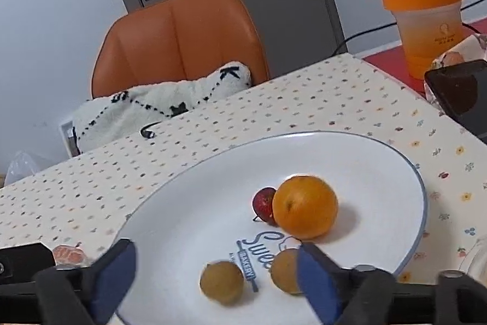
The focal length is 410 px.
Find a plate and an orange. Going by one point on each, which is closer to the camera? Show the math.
Plate: at (367, 167), depth ≈ 27.0 cm
Orange: at (304, 206), depth ≈ 23.6 cm
Depths: 23.6 < 27.0
Closer to the camera: orange
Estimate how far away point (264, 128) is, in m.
0.460
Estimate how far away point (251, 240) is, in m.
0.284
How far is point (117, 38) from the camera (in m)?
1.054
